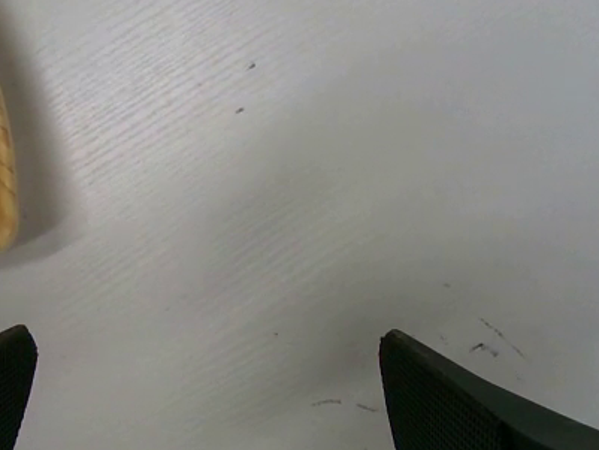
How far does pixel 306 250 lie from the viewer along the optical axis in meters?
0.306

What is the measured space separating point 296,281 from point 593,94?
0.556ft

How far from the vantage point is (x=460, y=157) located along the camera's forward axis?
0.305m

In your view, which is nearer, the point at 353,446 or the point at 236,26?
the point at 236,26

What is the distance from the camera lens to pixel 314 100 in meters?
0.300

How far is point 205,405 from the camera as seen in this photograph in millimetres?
311

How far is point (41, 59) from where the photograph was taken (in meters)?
0.292

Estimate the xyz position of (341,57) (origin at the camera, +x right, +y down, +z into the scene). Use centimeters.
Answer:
(2.0, -8.1, 29.9)

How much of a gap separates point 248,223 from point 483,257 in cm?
12.1

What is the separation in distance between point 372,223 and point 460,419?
0.680 ft

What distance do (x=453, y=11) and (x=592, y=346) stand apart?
0.601ft

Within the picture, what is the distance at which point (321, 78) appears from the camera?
0.299m

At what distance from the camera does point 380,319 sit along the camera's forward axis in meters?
0.310

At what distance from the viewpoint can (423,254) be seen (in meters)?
0.308

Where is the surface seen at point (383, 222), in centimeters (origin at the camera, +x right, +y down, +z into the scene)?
(4.2, -0.1, 30.6)

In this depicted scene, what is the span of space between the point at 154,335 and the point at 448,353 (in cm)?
15.7

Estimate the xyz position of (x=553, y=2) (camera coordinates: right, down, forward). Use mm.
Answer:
(119, -104, 301)

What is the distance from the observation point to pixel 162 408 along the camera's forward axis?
0.310 metres

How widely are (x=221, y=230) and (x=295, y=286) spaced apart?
0.048m
